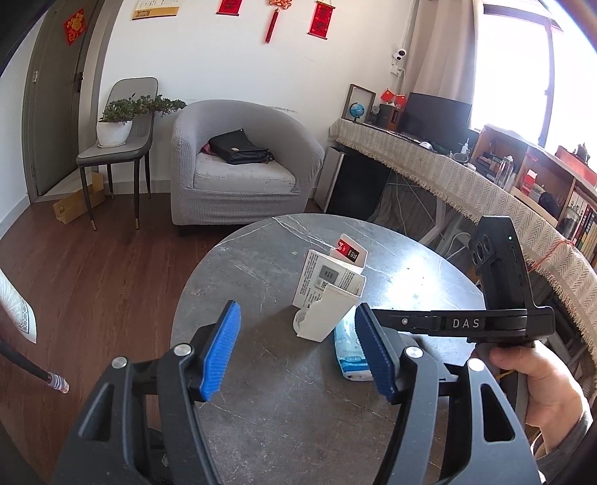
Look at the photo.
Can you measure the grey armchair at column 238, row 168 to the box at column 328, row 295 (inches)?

38.6 inches.

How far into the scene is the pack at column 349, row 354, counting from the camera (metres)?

0.173 metres.

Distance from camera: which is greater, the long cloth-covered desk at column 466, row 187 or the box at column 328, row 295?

The long cloth-covered desk.

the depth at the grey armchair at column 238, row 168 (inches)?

39.4 inches.

